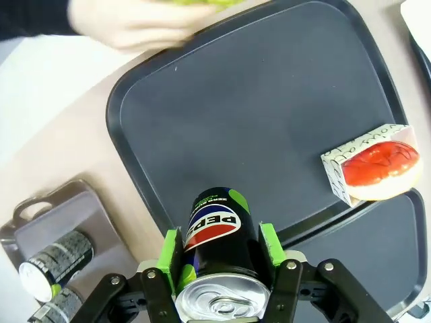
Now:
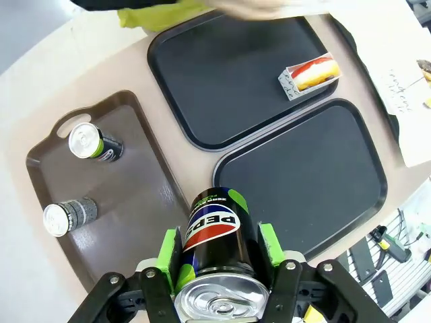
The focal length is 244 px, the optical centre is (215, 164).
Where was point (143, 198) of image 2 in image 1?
hidden
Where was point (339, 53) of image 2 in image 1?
[416, 105]
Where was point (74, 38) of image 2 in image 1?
[18, 79]
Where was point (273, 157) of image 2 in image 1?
hidden
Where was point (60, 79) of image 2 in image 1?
[11, 141]
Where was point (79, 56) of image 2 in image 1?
[25, 109]
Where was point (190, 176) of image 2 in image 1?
hidden
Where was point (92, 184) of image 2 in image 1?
hidden
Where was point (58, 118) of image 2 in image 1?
[19, 193]
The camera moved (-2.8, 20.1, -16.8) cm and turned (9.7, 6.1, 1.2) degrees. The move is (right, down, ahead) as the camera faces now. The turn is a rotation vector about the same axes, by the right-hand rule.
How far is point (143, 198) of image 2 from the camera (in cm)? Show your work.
In image 1: hidden, so can't triangulate
Estimated depth ≈ 43.5 cm
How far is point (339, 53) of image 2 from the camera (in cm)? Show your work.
In image 1: (416, 105)
Lens distortion: too large to triangulate
Estimated depth ≈ 44.6 cm
